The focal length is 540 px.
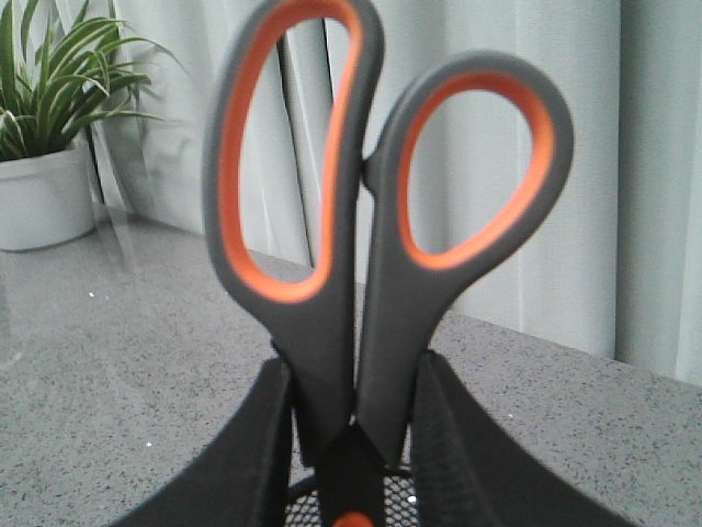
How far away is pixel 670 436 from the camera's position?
31.9cm

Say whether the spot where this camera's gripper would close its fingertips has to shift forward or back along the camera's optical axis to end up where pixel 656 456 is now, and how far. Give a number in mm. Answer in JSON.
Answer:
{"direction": "forward", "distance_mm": 189}

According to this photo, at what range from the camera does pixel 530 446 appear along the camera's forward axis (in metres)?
0.322

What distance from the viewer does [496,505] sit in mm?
63

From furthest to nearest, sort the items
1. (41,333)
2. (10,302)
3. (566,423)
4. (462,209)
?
1. (10,302)
2. (41,333)
3. (462,209)
4. (566,423)

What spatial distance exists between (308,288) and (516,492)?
62 mm

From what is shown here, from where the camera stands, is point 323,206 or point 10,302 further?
point 10,302

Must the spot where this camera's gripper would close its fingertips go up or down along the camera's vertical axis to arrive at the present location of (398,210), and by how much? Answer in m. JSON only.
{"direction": "up", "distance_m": 0.041}

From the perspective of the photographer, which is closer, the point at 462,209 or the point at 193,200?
the point at 462,209

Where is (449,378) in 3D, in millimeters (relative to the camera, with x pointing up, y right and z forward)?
(-24, 18, 101)

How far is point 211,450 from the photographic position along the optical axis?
8.0 cm

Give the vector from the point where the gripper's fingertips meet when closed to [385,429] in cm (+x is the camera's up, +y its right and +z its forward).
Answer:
(-0.7, 0.6, 0.1)

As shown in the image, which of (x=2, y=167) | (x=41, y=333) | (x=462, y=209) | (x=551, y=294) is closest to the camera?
(x=551, y=294)

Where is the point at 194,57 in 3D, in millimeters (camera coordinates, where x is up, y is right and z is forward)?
(239, -197, 666)

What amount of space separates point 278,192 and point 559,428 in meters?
0.394

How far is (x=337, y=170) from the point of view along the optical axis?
0.117 m

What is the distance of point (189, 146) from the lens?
733 mm

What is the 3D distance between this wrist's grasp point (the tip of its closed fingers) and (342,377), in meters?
0.006

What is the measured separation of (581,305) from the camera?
0.413m

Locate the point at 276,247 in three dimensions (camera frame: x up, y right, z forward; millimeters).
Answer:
(5, -96, 659)

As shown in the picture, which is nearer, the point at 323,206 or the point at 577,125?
the point at 323,206

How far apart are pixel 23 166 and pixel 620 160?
728 millimetres

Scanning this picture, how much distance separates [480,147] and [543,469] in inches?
16.20

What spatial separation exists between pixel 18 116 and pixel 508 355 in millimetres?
684

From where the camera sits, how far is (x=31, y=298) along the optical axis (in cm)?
62.5

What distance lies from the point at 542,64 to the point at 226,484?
1.175 ft

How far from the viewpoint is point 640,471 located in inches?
11.68
